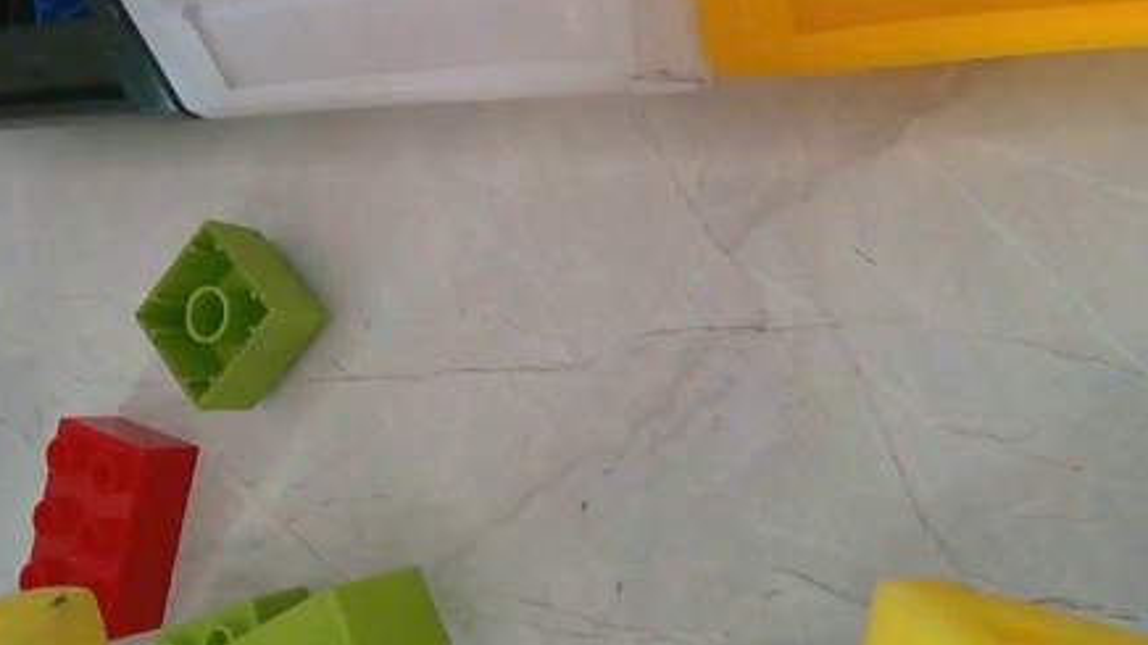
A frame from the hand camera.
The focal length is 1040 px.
To move the green brick at pixel (227,317) closer to the middle of the picture, which way would it have to go, right or left?
Answer:
Right
Right or left: which direction should I push the green brick at pixel (227,317) to widen its gap from the photo's centre line?
Answer:
Left
